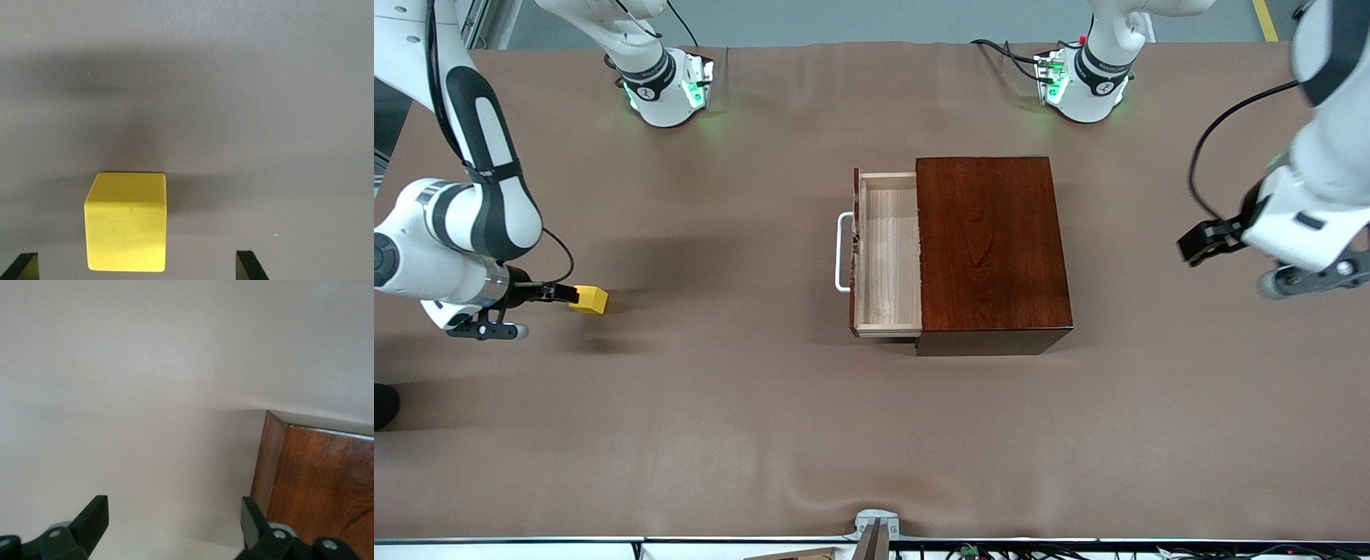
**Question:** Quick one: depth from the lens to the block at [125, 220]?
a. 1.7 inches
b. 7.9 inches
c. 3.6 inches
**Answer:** b

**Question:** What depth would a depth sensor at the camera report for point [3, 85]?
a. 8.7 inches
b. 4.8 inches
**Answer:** a

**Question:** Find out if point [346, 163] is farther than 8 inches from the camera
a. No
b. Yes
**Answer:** b

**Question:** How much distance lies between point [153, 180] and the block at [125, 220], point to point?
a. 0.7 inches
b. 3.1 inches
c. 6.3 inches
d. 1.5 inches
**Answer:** d

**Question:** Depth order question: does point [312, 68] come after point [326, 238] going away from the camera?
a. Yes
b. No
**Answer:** b

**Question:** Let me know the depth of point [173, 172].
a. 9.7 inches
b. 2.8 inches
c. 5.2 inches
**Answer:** a

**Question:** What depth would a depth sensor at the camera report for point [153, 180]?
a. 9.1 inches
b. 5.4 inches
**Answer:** a

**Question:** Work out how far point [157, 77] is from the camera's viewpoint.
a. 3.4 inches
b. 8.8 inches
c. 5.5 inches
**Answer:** b

